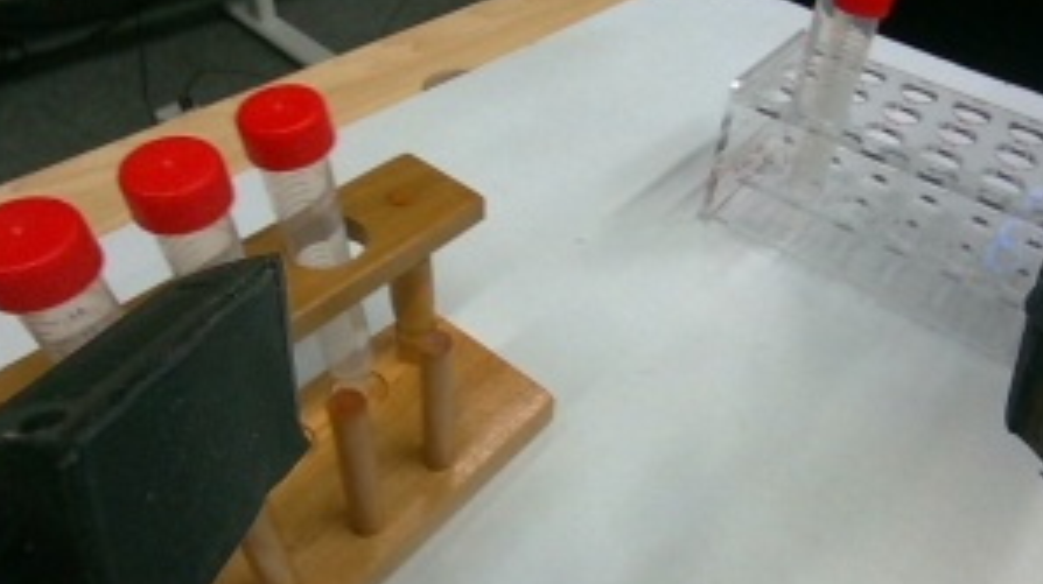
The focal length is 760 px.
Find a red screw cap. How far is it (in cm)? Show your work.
Location: (26, 250)
Edge pixels: (3, 203), (54, 307)
Size in the image = sqrt((54 - 3)^2 + (307 - 203)^2) = 116 px
Actual size ≈ 2.2 cm
Distance from the camera = focal length * actual size / size in the image = 760 * 2.2 / 116 = 14.4 cm
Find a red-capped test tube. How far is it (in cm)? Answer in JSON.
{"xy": [285, 124], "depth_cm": 17.1}
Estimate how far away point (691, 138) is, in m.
0.427
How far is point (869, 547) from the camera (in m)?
0.250
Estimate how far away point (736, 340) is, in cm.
31.4
